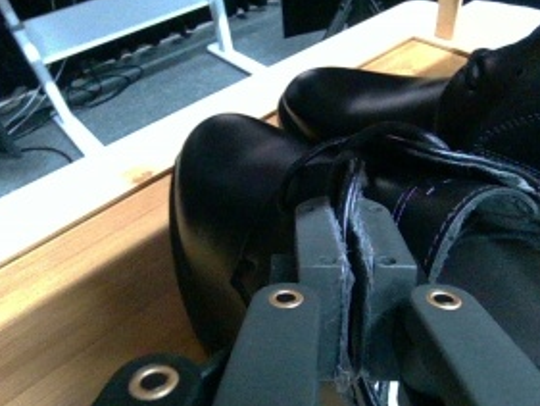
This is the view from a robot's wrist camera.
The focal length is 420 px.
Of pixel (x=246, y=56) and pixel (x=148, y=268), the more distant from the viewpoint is pixel (x=246, y=56).
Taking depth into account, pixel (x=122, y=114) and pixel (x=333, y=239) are 190.4 cm apart.
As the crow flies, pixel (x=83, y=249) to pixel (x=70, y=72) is 212.1 cm.
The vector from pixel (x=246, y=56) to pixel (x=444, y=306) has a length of 207.1 cm.
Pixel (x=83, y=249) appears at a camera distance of 25.2 cm.
